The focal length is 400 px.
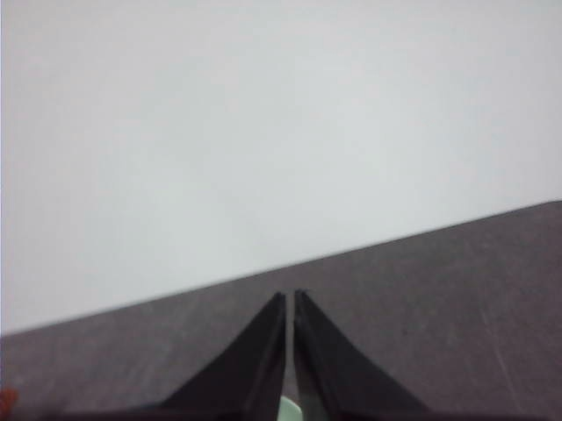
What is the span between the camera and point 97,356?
2.094 feet

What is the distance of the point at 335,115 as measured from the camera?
678 mm

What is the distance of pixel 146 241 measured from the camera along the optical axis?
0.76m

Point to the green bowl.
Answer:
(291, 409)

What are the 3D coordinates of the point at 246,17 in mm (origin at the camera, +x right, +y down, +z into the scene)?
(-66, -302, 626)

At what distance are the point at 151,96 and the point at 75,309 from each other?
0.46m

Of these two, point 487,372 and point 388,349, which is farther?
point 388,349

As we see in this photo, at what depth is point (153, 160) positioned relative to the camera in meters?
0.70

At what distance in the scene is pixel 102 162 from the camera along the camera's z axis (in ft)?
2.32

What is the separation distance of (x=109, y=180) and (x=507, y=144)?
0.71 metres

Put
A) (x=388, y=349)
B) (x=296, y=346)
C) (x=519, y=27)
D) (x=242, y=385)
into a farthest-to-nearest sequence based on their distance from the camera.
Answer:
(x=519, y=27)
(x=388, y=349)
(x=296, y=346)
(x=242, y=385)

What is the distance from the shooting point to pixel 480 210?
2.414ft

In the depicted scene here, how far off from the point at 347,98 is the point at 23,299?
0.74 m

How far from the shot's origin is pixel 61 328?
787mm

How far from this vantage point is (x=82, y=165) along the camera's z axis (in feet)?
2.33

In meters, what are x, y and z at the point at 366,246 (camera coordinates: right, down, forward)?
(0.150, 0.072, 0.765)

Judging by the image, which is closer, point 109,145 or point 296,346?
point 296,346

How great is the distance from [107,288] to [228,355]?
2.633 feet
